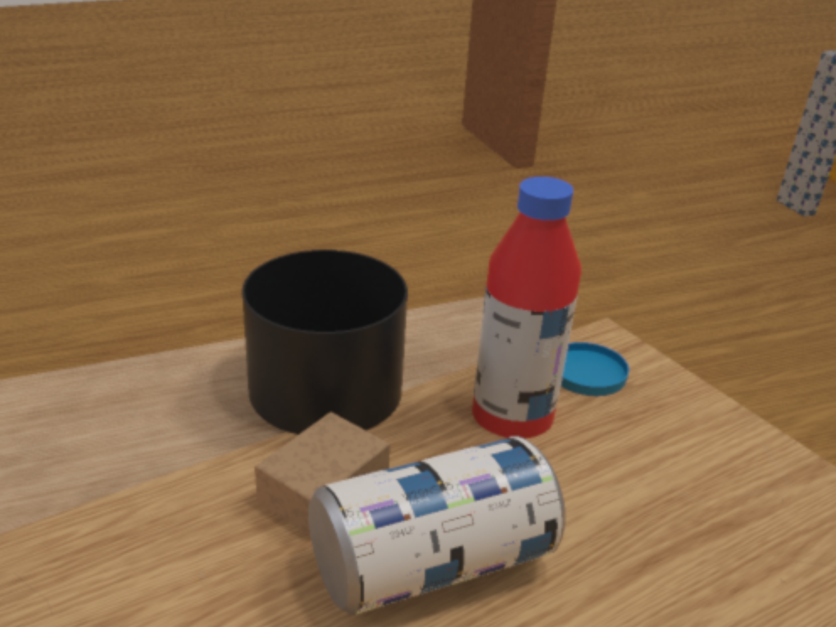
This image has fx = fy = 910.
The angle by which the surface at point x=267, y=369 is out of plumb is 0°.
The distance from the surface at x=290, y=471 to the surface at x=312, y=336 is 8.2cm.
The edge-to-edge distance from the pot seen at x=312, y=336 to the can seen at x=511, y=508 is 8.6cm.
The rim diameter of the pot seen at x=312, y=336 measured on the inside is 10.3cm.
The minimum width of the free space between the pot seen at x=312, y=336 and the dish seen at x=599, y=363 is 10.7cm.
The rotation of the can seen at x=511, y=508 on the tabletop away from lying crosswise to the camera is 25°.
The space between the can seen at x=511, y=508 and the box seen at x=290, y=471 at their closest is 0.7cm.
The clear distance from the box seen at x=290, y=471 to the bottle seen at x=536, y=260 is 8.2cm.
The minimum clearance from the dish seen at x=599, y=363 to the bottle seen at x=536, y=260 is 2.1cm.
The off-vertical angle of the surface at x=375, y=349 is 0°.
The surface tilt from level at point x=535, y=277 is 66°.
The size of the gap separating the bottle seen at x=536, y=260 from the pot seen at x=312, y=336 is 4.8cm.
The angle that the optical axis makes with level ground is 32°.
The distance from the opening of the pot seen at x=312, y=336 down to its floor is 7.6cm.
